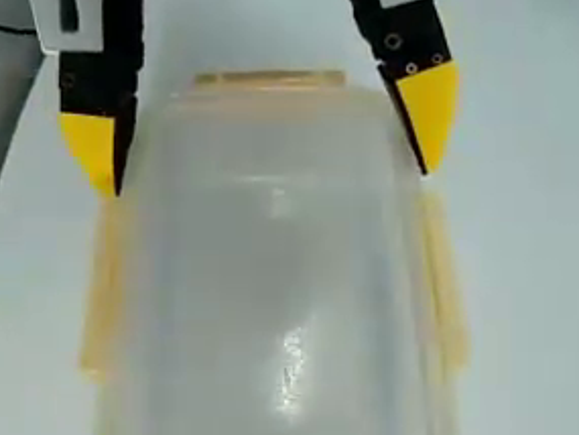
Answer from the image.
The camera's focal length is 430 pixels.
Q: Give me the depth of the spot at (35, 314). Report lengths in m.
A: 0.193 m or so.
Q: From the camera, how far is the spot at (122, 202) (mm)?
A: Roughly 168 mm.
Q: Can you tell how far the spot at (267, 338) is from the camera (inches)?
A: It's about 6.0 in away.
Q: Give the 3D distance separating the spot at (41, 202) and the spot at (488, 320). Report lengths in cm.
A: My estimate is 25.8 cm.
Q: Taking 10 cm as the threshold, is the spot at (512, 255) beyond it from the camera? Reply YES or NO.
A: YES
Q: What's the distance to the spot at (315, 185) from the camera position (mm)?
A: I'd estimate 181 mm.
